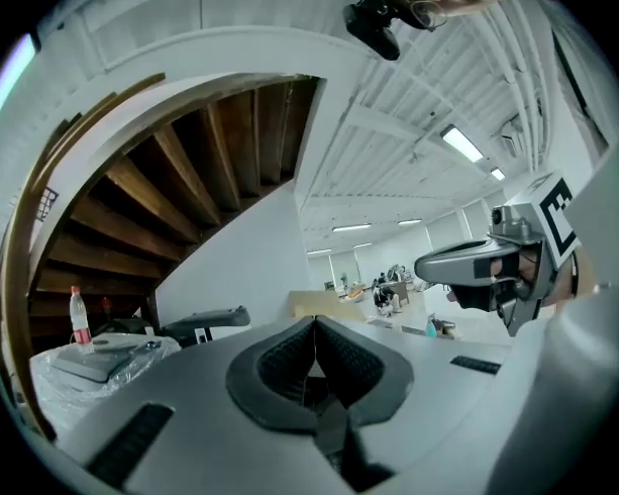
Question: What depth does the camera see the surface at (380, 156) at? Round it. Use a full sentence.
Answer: The distance from the camera to the surface at (380, 156) is 1.8 m.

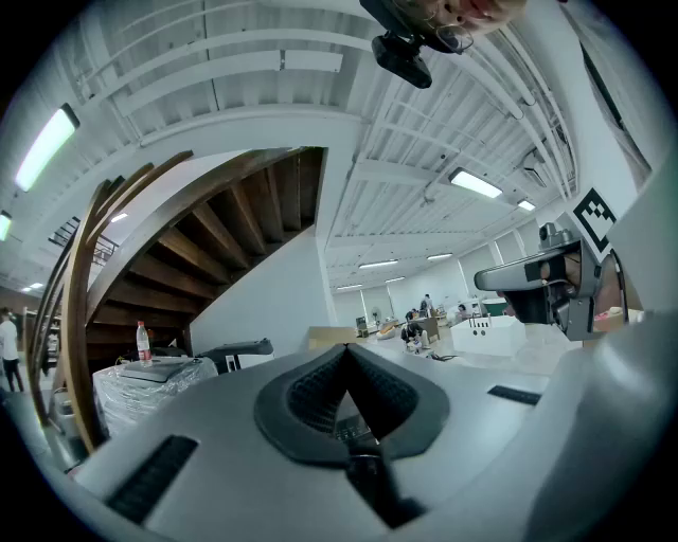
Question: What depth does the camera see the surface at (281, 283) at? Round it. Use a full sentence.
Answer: The distance from the camera to the surface at (281, 283) is 1.9 m.

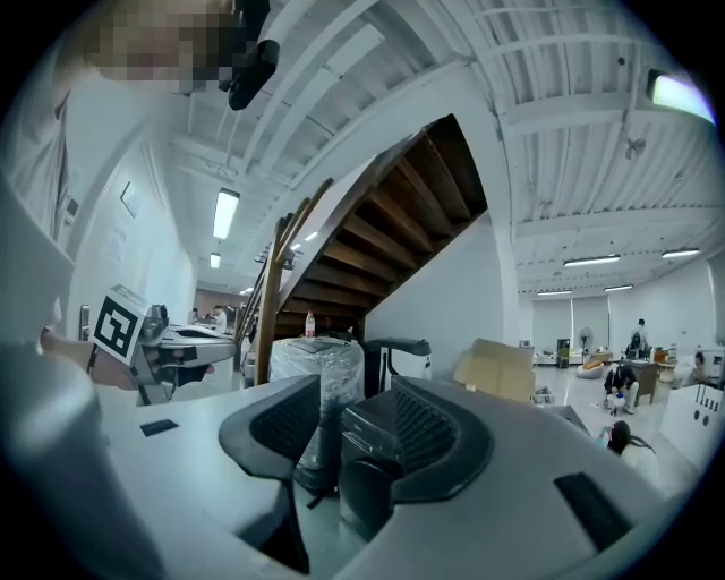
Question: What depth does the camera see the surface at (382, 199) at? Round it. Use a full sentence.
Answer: The distance from the camera to the surface at (382, 199) is 1.2 m.

